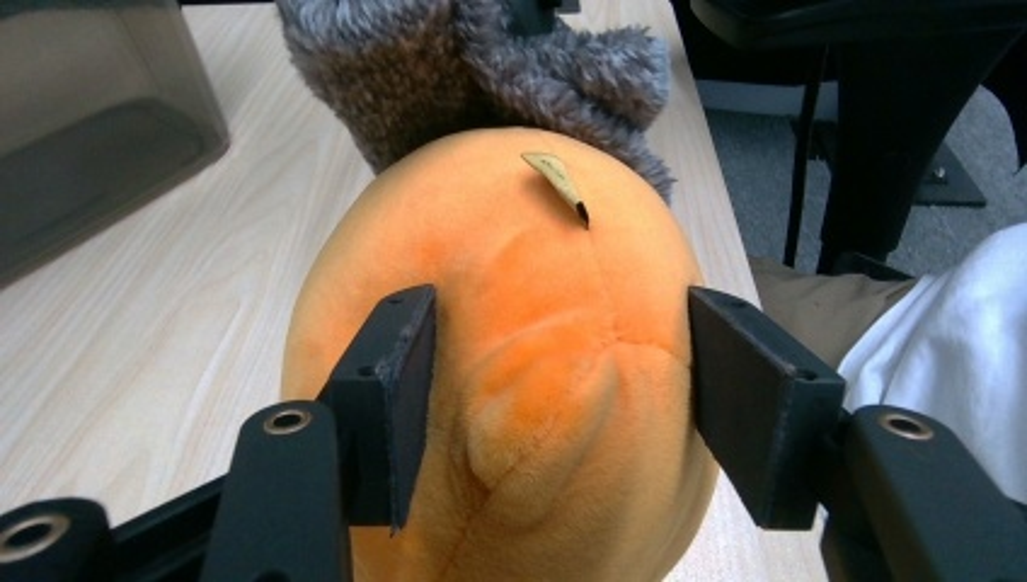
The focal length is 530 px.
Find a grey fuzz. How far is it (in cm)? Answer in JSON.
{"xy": [485, 73], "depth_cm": 12.6}
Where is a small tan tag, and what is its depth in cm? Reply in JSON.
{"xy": [553, 178], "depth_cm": 9.5}
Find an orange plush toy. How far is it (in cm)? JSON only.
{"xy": [534, 364], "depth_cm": 8.3}
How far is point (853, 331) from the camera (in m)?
0.319
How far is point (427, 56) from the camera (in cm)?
12.2
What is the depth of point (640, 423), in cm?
8.4
